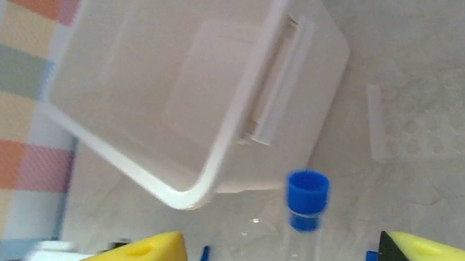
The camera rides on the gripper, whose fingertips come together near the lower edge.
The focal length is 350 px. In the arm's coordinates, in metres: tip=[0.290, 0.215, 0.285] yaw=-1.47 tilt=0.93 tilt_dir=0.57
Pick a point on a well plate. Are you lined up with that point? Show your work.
Well plate: at (453, 123)
Going straight down, the gripper lands at: (439, 242)
Gap right in the picture: about 0.029 m
Gap up in the picture: about 0.107 m
Picture right, in the arm's axes = (cos(yaw), sin(yaw)) = (cos(-1.47), sin(-1.47)) = (0.101, -0.995)
Picture up, in the arm's axes = (-sin(yaw), cos(yaw)) = (0.995, 0.101)
Move = gap right * picture right + gap up * picture up = 0.029 * (0.101, -0.995) + 0.107 * (0.995, 0.101) = (0.109, -0.018) m
Goal = tip + move = (0.290, 0.215) + (0.109, -0.018) = (0.399, 0.197) m
Length of the move = sqrt(0.109^2 + (-0.018)^2) = 0.110 m
Lined up (within 0.02 m)? 0.110 >= 0.02, so no
